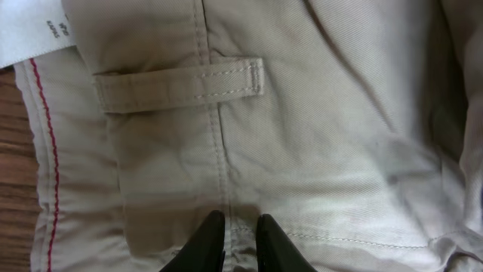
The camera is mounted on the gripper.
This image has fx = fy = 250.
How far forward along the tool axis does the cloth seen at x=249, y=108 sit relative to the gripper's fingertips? 0.5 in ahead.
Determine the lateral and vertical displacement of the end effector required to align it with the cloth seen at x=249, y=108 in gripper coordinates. It's 0.1 in right and 1.7 in up in the gripper's frame.
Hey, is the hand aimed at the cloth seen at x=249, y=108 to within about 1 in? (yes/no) no
